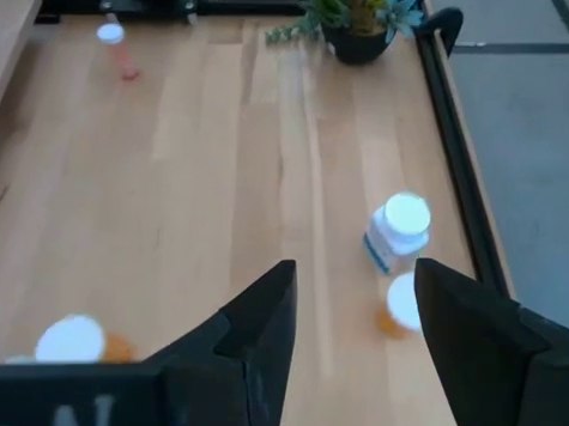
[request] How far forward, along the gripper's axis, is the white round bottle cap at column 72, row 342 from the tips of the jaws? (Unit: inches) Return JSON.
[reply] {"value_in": 5.2}
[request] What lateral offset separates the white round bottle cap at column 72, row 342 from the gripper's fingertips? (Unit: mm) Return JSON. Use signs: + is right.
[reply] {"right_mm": -192}
